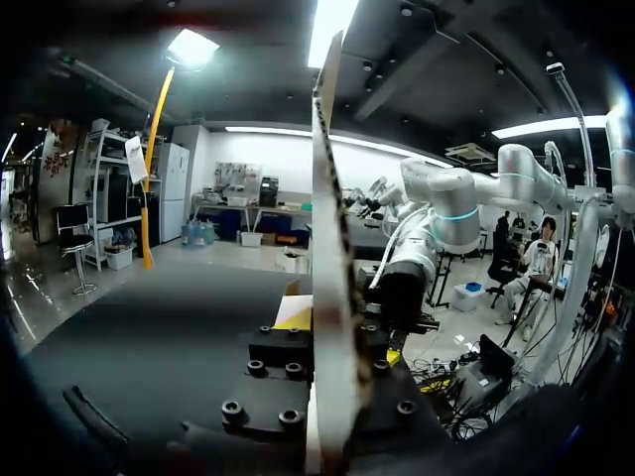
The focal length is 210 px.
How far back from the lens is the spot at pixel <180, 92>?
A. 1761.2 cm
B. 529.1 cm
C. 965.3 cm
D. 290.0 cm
D
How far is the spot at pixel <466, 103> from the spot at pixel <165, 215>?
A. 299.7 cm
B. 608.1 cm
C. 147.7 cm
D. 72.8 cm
B
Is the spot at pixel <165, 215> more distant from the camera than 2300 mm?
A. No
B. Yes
B
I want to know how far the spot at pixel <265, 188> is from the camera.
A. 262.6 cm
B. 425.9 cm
B
